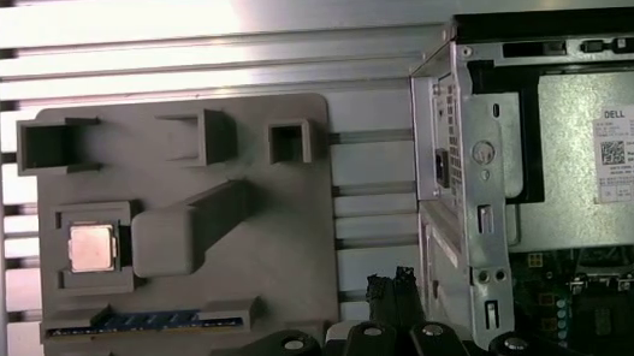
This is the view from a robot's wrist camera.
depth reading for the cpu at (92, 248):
13 inches
